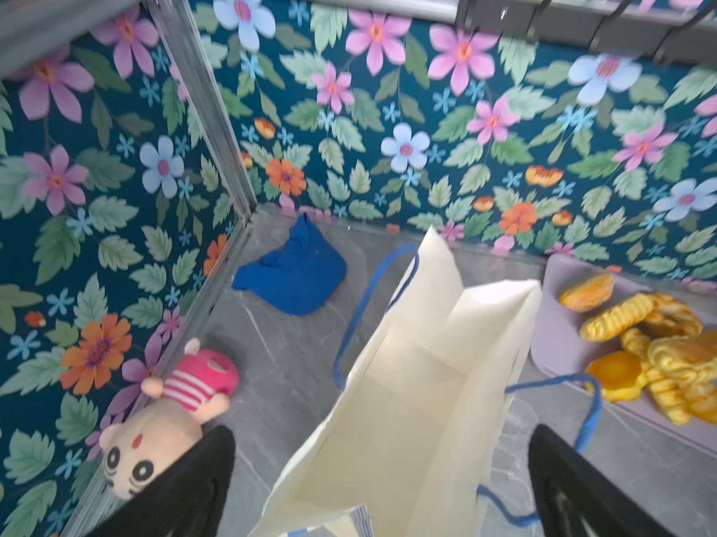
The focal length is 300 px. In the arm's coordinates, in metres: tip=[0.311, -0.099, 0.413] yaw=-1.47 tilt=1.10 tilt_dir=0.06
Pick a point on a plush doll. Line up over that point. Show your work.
Plush doll: pixel (142, 444)
Going straight down, the gripper lands at: (357, 491)
Gap right in the picture ≈ -0.255 m
Gap up in the picture ≈ 0.043 m
Picture right, in the arm's axes = (cos(yaw), sin(yaw)) = (cos(-1.47), sin(-1.47)) = (0.101, -0.995)
Picture up, in the arm's axes = (-sin(yaw), cos(yaw)) = (0.995, 0.101)
Move = gap right * picture right + gap up * picture up = -0.255 * (0.101, -0.995) + 0.043 * (0.995, 0.101) = (0.017, 0.258) m
Goal = tip + move = (0.311, -0.099) + (0.017, 0.258) = (0.328, 0.159) m
Length of the move = sqrt(0.017^2 + 0.258^2) = 0.259 m
Lined up before the move (within 0.02 m)? 0.259 >= 0.02, so no
